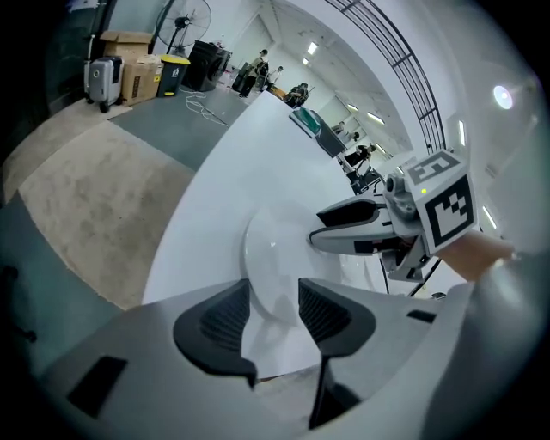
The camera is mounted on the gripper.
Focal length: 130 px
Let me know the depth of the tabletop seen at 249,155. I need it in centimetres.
about 20.1 cm
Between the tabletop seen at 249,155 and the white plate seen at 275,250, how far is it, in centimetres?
about 15.5 cm
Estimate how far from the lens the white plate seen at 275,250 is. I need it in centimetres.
about 14.4 cm
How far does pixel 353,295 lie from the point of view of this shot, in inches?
about 2.7 in
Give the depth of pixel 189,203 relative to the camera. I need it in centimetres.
about 11.0 cm
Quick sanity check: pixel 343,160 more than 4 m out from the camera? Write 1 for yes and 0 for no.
0
